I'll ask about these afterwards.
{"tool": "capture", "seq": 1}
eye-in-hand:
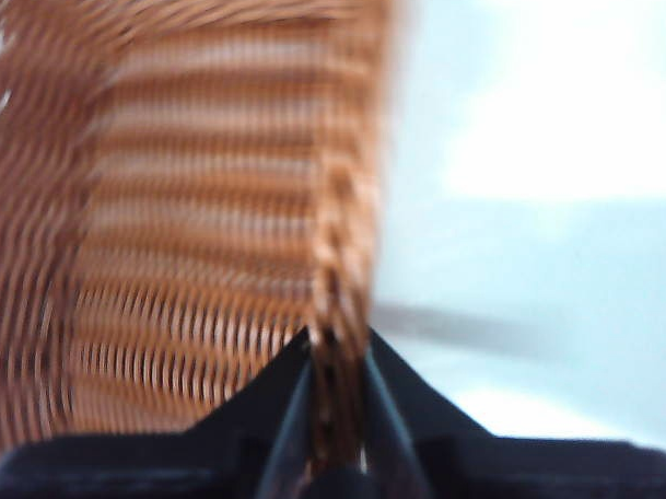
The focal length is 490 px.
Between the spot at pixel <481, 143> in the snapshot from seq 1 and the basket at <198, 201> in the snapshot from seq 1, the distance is 0.121 m.
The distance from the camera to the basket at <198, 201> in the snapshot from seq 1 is 0.217 m.
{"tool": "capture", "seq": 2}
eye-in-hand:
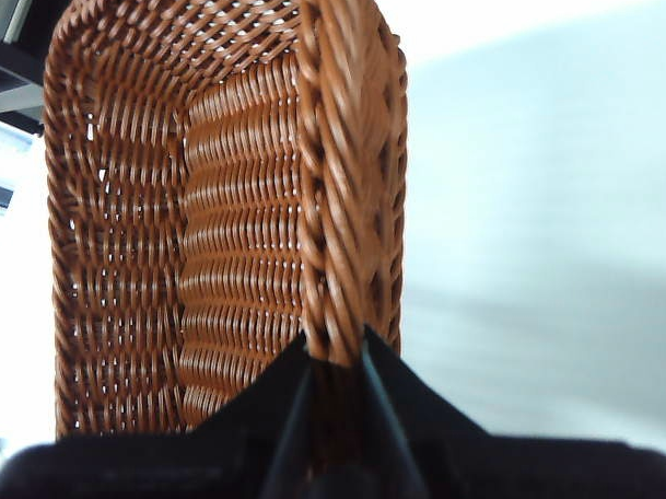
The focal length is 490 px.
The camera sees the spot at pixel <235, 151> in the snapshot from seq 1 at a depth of 0.211 m.
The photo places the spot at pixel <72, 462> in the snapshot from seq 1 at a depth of 0.055 m.
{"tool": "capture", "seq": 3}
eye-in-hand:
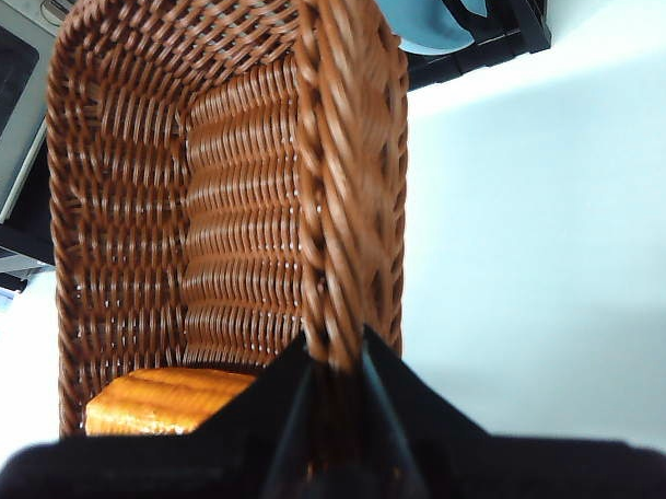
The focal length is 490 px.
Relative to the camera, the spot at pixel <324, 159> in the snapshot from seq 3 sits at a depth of 0.114 m.
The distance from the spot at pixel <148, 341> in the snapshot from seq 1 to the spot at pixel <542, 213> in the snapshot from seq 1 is 0.167 m.
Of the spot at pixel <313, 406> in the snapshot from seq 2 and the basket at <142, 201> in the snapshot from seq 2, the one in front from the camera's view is the spot at pixel <313, 406> in the snapshot from seq 2.
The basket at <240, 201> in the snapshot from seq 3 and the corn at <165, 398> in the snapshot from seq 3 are 0.090 m apart.
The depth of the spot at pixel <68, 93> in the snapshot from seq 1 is 0.234 m.
